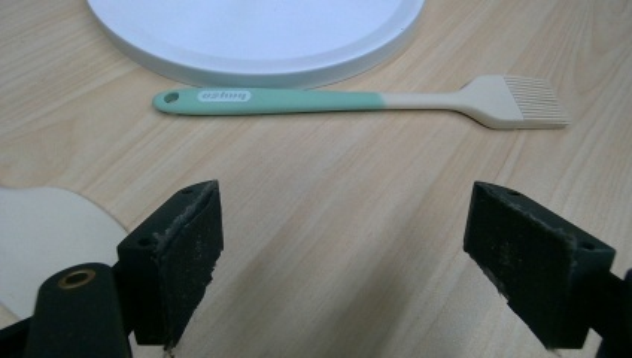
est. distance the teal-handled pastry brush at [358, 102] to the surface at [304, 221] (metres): 0.065
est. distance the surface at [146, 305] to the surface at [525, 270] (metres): 0.081
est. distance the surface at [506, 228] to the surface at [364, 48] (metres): 0.125
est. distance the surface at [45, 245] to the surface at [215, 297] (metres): 0.068
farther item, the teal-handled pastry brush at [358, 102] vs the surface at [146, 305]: teal-handled pastry brush at [358, 102]
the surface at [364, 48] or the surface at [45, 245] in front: surface at [45, 245]
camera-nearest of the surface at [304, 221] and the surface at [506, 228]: surface at [506, 228]
